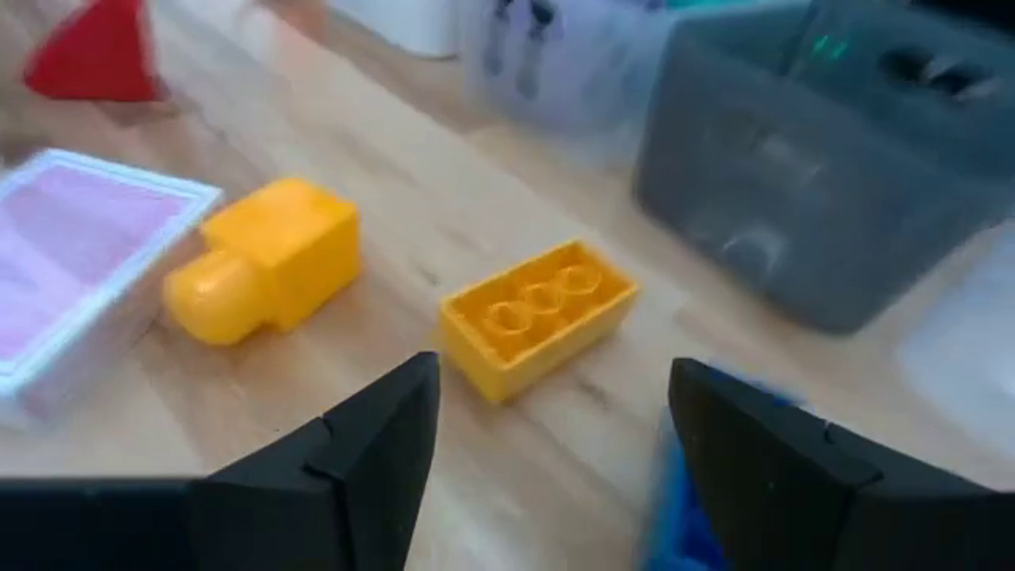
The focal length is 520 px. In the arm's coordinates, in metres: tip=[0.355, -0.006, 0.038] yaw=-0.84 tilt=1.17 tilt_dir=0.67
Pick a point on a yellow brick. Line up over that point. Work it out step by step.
Yellow brick: at (540, 314)
Where the gripper would land: (519, 491)
Offset right in the picture ≈ 0.003 m
Offset up in the picture ≈ 0.048 m
Picture right, in the arm's axes = (cos(yaw), sin(yaw)) = (cos(-0.84), sin(-0.84)) = (0.667, -0.745)
Picture up, in the arm's axes = (-sin(yaw), cos(yaw)) = (0.745, 0.667)
Move = offset right · picture right + offset up · picture up = 0.003 · (0.667, -0.745) + 0.048 · (0.745, 0.667) = (0.038, 0.030) m
Target = tip + move = (0.355, -0.006) + (0.038, 0.030) = (0.393, 0.024) m
Length of the move = √(0.038² + 0.030²) = 0.048 m
Lined up before moving (within 0.02 m)? 0.048 ≥ 0.02, so no
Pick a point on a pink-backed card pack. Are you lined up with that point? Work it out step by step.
Pink-backed card pack: at (88, 252)
Where the gripper would land: (519, 491)
Offset right in the picture ≈ -0.138 m
Offset up in the picture ≈ 0.055 m
Picture right, in the arm's axes = (cos(yaw), sin(yaw)) = (cos(-0.84), sin(-0.84)) = (0.667, -0.745)
Picture up, in the arm's axes = (-sin(yaw), cos(yaw)) = (0.745, 0.667)
Move = offset right · picture right + offset up · picture up = -0.138 · (0.667, -0.745) + 0.055 · (0.745, 0.667) = (-0.051, 0.139) m
Target = tip + move = (0.355, -0.006) + (-0.051, 0.139) = (0.304, 0.133) m
Length of the move = √((-0.051)² + 0.139²) = 0.148 m
Lined up (within 0.02 m)? 0.148 ≥ 0.02, so no
